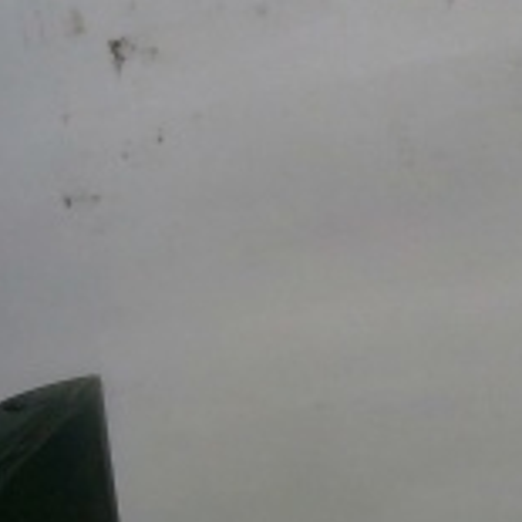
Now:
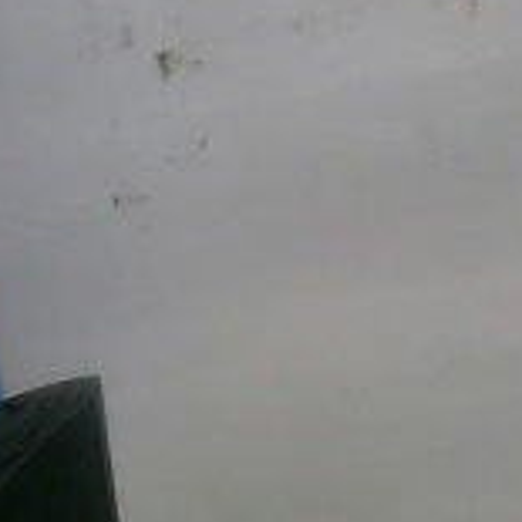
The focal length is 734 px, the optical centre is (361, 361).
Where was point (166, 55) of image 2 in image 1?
[119, 43]
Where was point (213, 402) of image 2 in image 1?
[175, 416]
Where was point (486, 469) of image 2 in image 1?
[465, 487]
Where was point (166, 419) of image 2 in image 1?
[125, 434]
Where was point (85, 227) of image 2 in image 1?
[36, 229]
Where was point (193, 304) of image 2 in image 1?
[152, 312]
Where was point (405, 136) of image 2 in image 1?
[379, 132]
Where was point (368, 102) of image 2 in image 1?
[339, 95]
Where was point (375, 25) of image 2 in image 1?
[346, 11]
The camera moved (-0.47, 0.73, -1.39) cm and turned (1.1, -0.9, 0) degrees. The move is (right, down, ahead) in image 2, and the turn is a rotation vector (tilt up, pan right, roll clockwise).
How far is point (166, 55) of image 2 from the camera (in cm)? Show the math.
Same point in image 1: (119, 43)
Lens distortion: small
Corrected for the turn = (119, 43) rotated by (-1.1, 0.9, 0) degrees = (134, 61)
Parallax in x = 134 − 166 = -32 px
Pixels from centre = 134 − 361 = -227 px
Depth = (focal length × move right − pixels from centre × move ahead) ÷ parallax = (734 × (-0.47) − (-227) × (-1.39)) ÷ (-32) = (-344.98 − 315.53) ÷ (-32) = -660.51 ÷ (-32) = 20.6 cm
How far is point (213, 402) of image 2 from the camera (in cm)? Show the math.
Same point in image 1: (175, 416)
Lens distortion: small
Corrected for the turn = (175, 416) rotated by (-1.1, 0.9, 0) degrees = (187, 430)
Parallax in y = 430 − 402 = 28 px
Pixels from centre = 430 − 361 = 69 px
Depth = (focal length × move down − pixels from centre × move ahead) ÷ parallax = (734 × 0.73 − 69 × (-1.39)) ÷ 28 = (535.82 − (-95.91)) ÷ 28 = 631.73 ÷ 28 = 22.6 cm
